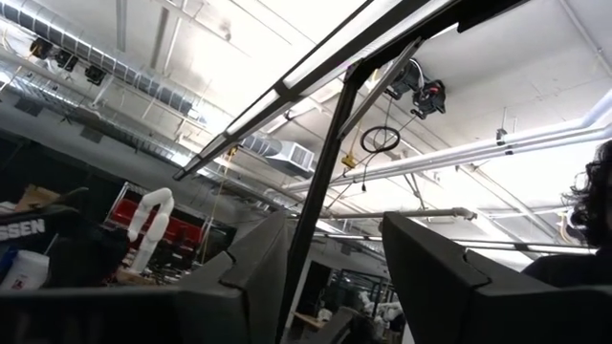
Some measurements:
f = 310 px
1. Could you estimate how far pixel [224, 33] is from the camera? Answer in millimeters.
2912mm
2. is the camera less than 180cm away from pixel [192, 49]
nope
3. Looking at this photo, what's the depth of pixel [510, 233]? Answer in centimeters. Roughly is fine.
388cm
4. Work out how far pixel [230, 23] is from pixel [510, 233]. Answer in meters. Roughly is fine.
4.03m
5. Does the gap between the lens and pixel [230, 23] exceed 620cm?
nope
